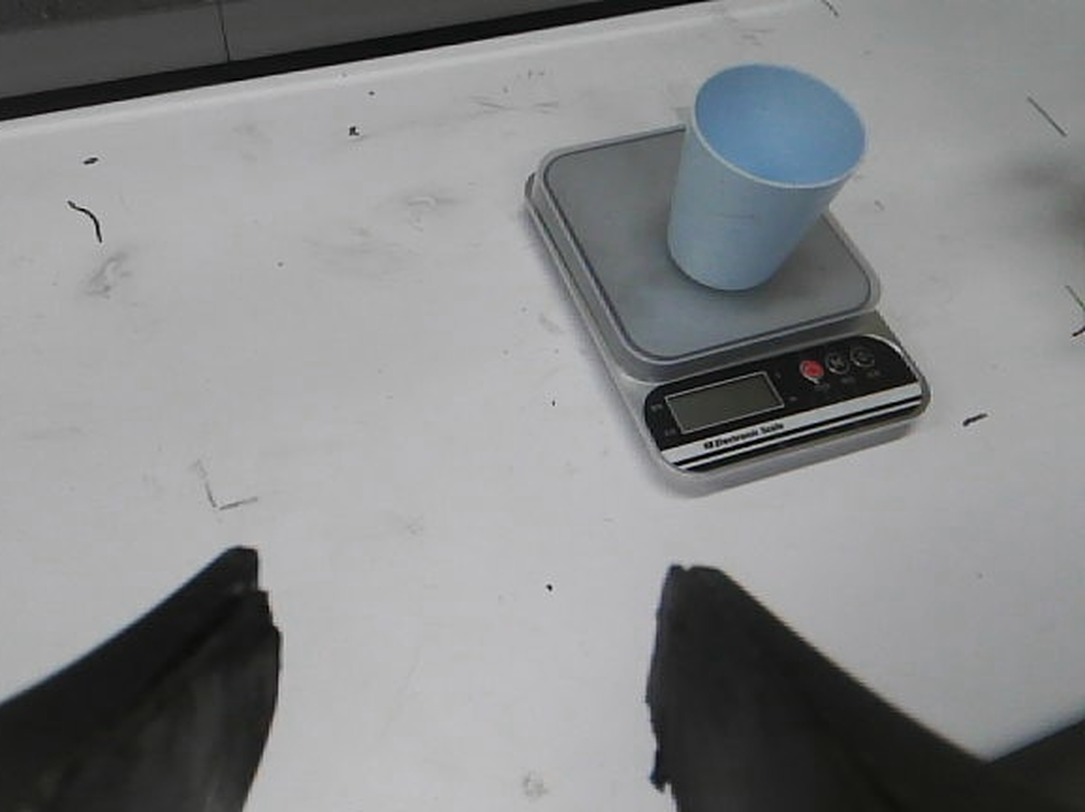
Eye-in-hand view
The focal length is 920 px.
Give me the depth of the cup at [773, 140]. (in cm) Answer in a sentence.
From the lens, the cup at [773, 140] is about 43.4 cm away.
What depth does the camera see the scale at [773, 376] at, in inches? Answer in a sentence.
The scale at [773, 376] lies at roughly 17.5 in from the camera.
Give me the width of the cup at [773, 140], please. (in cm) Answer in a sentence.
The width of the cup at [773, 140] is 6.8 cm.
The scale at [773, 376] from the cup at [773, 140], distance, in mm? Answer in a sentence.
As the crow flies, the scale at [773, 376] to the cup at [773, 140] is 111 mm.
